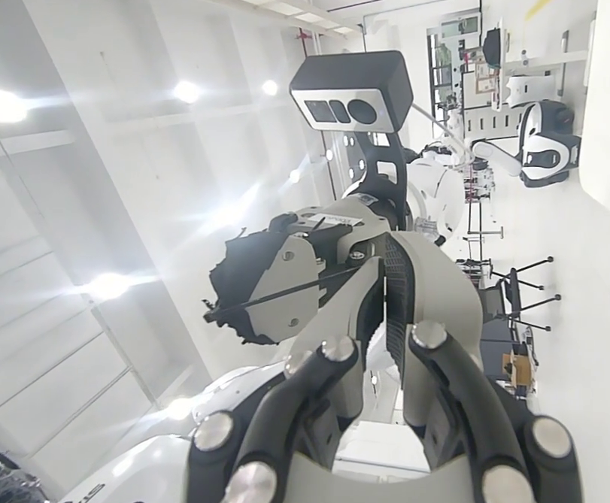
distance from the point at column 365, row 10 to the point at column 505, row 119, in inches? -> 166.6 in
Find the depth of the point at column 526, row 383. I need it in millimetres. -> 3596 mm
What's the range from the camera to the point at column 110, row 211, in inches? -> 154.0 in
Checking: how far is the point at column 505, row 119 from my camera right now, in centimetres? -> 291.8 cm
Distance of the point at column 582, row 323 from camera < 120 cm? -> nope
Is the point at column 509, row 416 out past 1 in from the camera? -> yep
